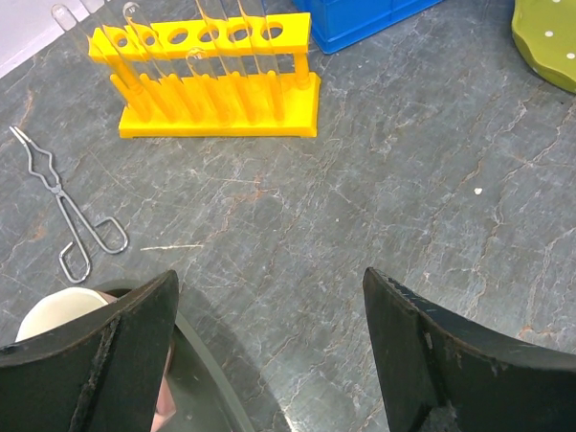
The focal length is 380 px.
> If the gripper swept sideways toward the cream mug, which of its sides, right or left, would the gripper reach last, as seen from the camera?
left
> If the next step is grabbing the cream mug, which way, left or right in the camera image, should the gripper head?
left
